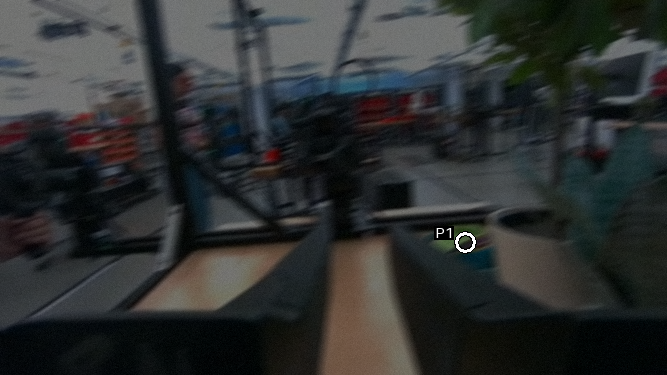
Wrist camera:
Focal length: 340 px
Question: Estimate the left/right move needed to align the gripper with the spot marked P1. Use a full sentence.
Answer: To line the gripper up with the spot marked P1, it needs to move 180 mm right.

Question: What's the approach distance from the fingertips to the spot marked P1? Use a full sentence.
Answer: The forward distance from the fingertips along the gripper's pointing direction to the spot marked P1 is 330 mm.

